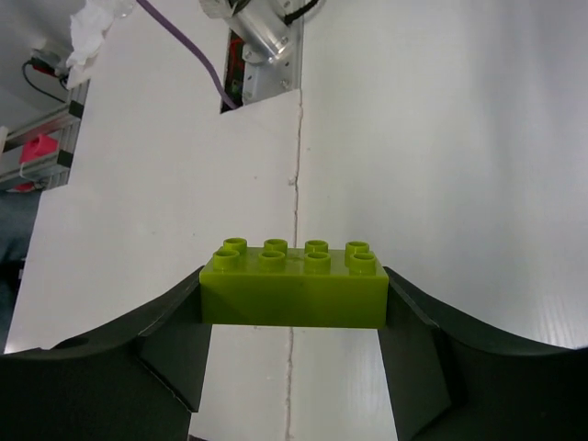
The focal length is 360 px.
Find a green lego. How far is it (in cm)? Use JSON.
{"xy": [272, 285], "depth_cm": 12.0}
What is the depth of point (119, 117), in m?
0.644
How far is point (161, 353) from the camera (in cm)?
8.8
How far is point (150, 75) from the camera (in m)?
0.626
